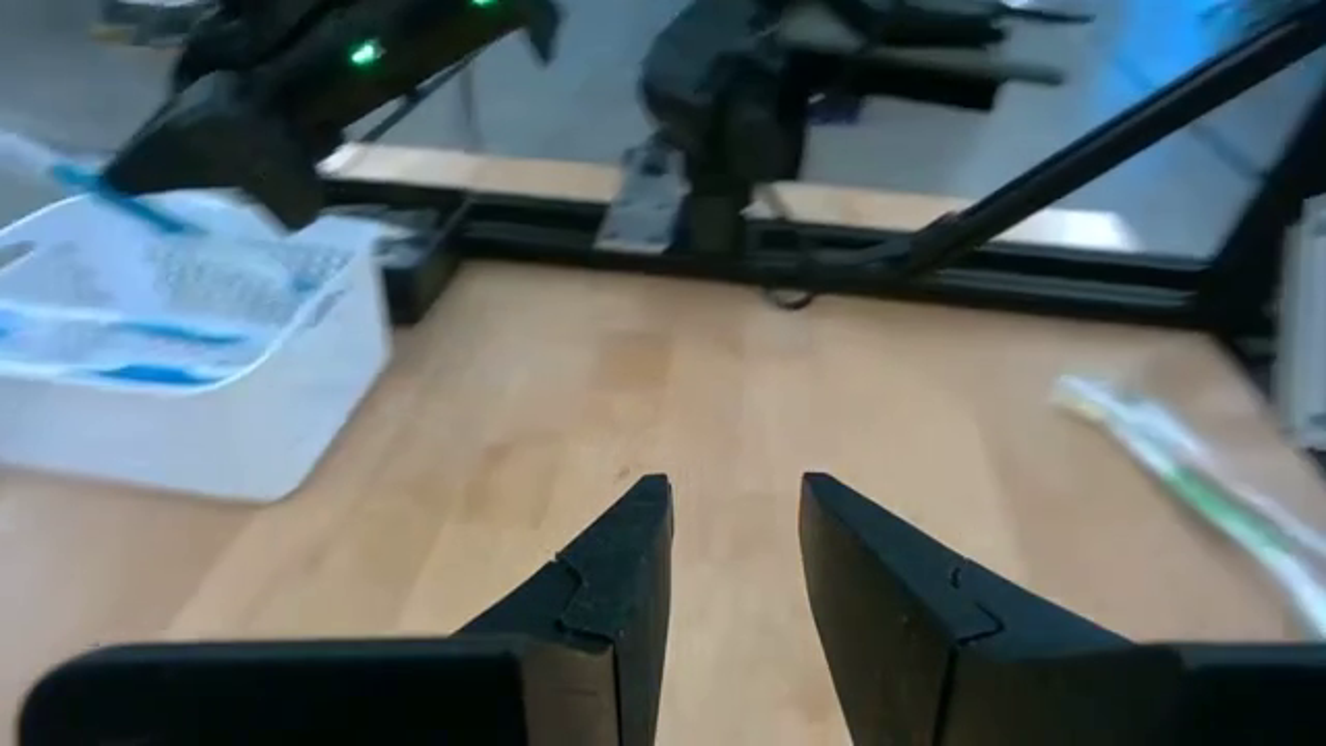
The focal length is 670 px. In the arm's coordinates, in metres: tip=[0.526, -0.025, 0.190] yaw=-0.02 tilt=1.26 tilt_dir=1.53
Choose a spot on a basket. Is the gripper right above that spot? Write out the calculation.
Basket: pixel (143, 330)
Where the gripper would land: below the picture
Offset right in the picture ≈ -0.307 m
Offset up in the picture ≈ 0.245 m
Picture right, in the arm's axes = (cos(yaw), sin(yaw)) = (cos(-0.02), sin(-0.02)) = (1.000, -0.020)
Picture up, in the arm's axes = (-sin(yaw), cos(yaw)) = (0.020, 1.000)
Move = offset right × picture right + offset up × picture up = -0.307 × (1.000, -0.020) + 0.245 × (0.020, 1.000) = (-0.302, 0.251) m
Target = tip + move = (0.526, -0.025) + (-0.302, 0.251) = (0.224, 0.226) m
Length of the move = √((-0.302)² + 0.251²) = 0.393 m
Lined up (within 0.02 m)? 0.393 ≥ 0.02, so no
